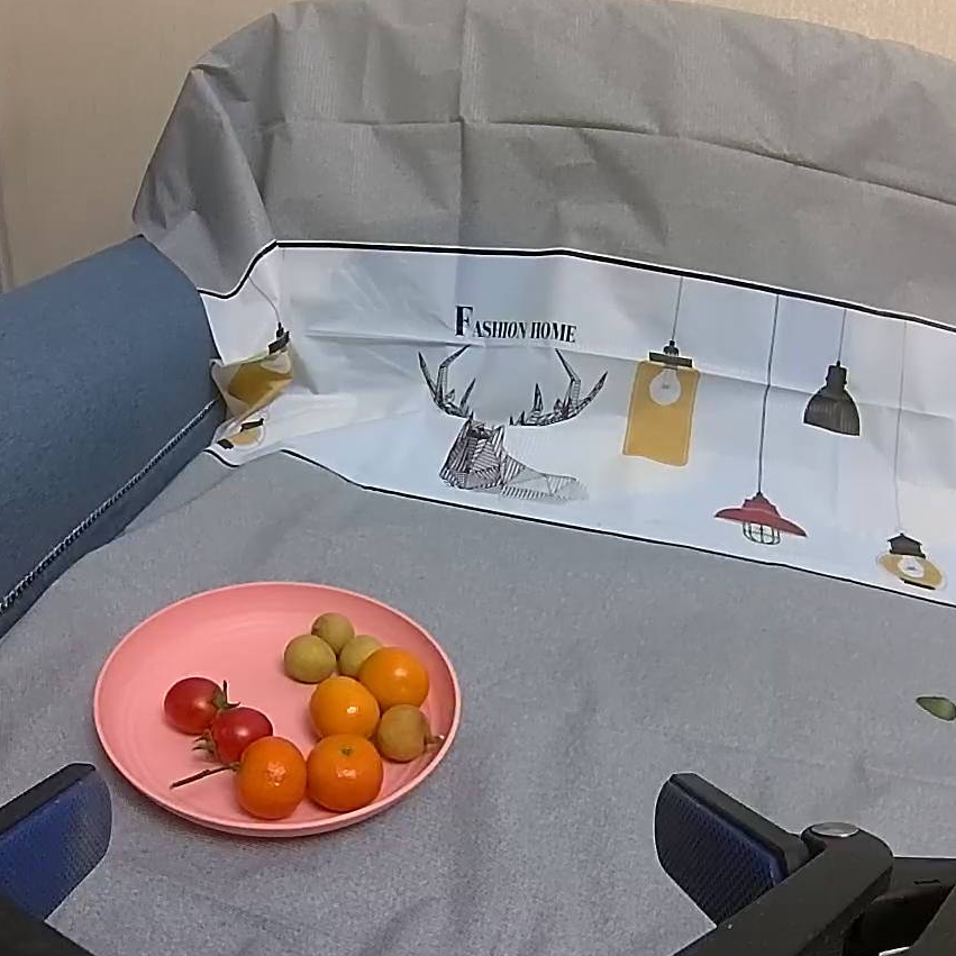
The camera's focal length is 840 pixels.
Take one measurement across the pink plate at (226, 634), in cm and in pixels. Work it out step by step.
True span: about 19.8 cm
Edges: (92, 709), (458, 709)
Apparent span = 458 - 92 = 366 px
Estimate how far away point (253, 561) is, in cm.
58.7
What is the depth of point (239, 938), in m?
0.345
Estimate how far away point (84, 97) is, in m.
0.939
